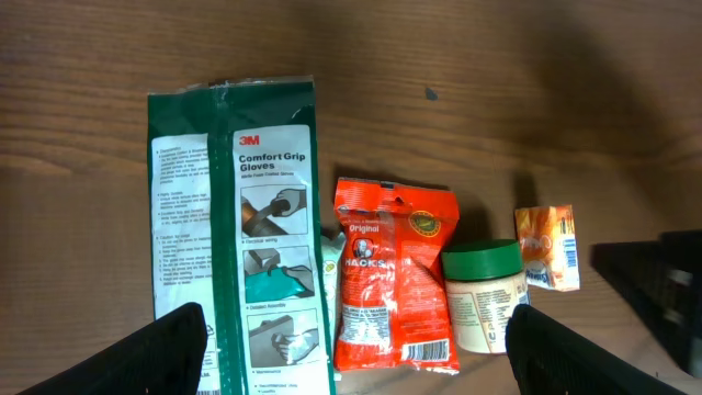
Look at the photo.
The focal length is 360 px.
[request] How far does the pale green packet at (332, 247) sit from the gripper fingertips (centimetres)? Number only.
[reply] 19.6
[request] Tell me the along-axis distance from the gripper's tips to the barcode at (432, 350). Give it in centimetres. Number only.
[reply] 14.1
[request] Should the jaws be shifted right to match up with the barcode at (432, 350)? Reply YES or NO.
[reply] YES.
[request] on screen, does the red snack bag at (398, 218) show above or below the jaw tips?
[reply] Above.
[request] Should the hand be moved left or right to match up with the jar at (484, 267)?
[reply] right
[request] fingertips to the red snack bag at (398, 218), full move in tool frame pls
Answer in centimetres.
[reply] right by 3.8, then down by 7.7, then forward by 19.3
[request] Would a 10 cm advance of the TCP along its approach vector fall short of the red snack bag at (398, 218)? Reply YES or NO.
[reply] YES.
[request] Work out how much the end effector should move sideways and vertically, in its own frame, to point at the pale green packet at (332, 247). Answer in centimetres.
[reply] left by 1.7, then down by 9.1
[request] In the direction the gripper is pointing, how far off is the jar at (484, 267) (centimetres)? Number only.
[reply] 15.8
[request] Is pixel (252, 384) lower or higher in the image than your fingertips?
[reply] Lower.
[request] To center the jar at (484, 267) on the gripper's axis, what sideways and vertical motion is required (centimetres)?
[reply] right by 10.3, then down by 10.1
